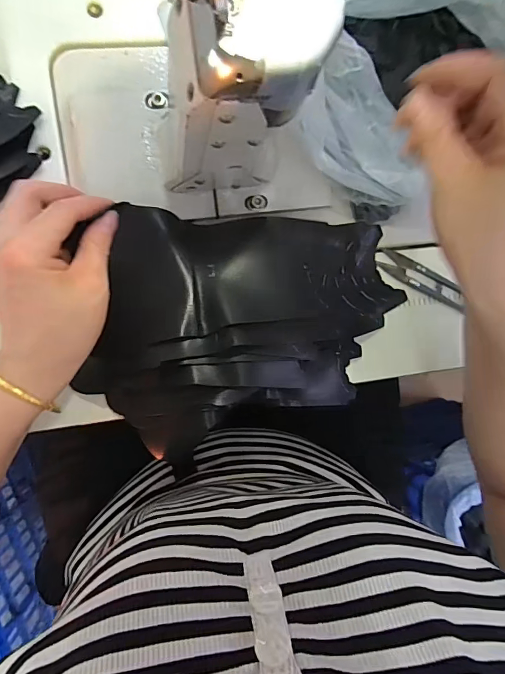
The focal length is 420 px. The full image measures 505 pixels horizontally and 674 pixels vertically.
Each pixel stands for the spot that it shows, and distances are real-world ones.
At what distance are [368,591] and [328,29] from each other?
25.7 cm

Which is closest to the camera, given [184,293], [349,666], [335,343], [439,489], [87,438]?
[349,666]

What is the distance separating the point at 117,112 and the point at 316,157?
0.16 m

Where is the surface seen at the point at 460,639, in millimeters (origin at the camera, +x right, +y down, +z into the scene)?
(93, 135, 185)

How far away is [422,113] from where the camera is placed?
230 mm

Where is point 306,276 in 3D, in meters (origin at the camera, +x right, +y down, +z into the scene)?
(0.042, -0.048, 0.326)

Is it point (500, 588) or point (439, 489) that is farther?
point (439, 489)

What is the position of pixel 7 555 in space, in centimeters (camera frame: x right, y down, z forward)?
(-34.3, 30.5, 58.1)

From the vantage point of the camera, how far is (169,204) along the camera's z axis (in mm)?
334

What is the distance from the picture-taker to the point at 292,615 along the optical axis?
0.20m

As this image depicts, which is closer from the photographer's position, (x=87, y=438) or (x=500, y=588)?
(x=500, y=588)

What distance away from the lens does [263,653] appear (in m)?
0.18

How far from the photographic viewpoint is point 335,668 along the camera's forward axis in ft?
0.59

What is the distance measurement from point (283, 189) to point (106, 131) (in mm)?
147

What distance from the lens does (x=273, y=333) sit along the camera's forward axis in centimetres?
31.2

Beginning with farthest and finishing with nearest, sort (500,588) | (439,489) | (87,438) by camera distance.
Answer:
(439,489)
(87,438)
(500,588)

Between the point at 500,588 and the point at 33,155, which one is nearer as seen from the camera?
the point at 500,588

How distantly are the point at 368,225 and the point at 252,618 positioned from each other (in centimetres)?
30.5

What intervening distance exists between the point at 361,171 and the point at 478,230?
0.386ft

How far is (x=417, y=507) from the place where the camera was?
63.7 centimetres

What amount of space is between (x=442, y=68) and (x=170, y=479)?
0.37 m

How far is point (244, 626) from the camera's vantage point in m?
0.19

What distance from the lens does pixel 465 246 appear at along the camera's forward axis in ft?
0.75
